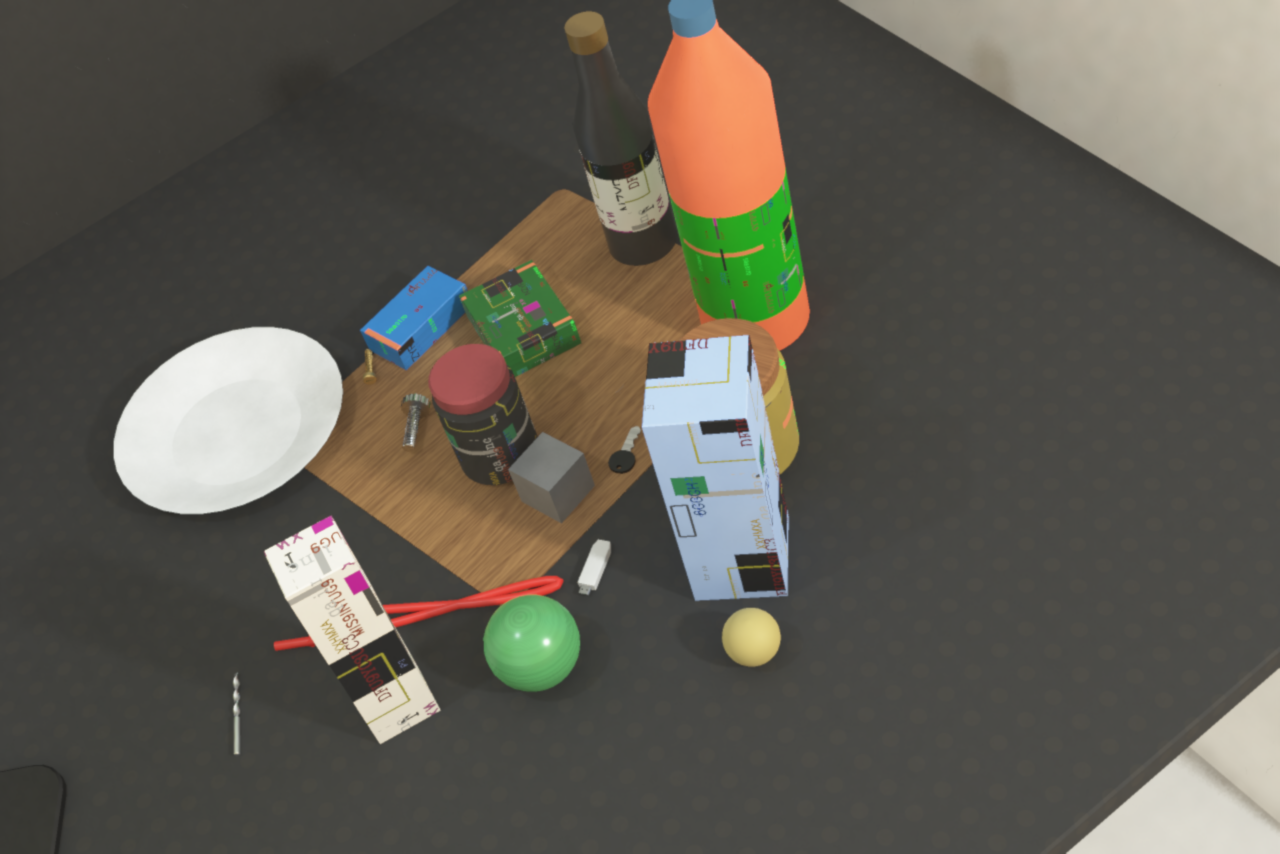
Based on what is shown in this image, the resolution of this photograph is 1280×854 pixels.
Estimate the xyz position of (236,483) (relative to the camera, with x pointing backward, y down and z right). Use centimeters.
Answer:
(-134.7, 4.5, -32.4)

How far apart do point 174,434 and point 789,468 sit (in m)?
0.519

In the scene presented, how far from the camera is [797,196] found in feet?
4.718

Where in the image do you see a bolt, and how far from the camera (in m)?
(414, 413), 1.342 m

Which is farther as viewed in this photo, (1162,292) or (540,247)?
(540,247)

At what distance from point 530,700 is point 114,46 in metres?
0.746

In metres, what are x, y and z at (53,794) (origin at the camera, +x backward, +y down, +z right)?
(-1.190, 0.261, -0.416)

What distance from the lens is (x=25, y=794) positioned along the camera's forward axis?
1.194 metres

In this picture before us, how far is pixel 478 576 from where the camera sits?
1.248 m

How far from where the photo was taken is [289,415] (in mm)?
1384

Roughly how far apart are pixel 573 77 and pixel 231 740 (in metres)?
0.722

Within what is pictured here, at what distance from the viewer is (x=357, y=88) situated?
5.425 feet

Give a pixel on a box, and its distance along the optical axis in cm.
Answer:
(415, 318), 139.4 cm

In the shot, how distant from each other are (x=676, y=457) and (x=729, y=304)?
0.821 feet

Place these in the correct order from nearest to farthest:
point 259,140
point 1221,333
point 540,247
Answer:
point 1221,333 → point 540,247 → point 259,140

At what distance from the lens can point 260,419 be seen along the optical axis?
138.8 cm

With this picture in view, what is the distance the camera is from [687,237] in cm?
125.2

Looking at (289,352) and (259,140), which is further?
(259,140)

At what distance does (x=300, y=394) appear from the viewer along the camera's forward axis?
1394 mm
